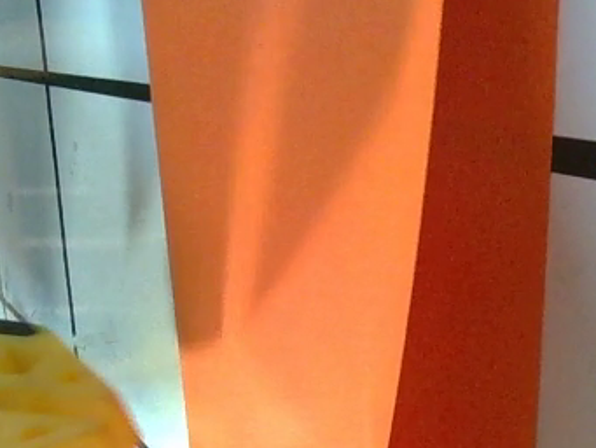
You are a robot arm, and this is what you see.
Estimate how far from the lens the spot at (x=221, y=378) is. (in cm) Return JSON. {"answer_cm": 14.4}
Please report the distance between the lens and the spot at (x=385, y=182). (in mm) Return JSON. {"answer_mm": 94}
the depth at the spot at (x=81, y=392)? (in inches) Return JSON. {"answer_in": 5.8}
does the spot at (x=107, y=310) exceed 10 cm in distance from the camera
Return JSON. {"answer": true}
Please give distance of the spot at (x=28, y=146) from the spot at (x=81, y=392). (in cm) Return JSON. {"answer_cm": 12.6}
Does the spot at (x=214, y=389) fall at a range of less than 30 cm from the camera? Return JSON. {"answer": true}
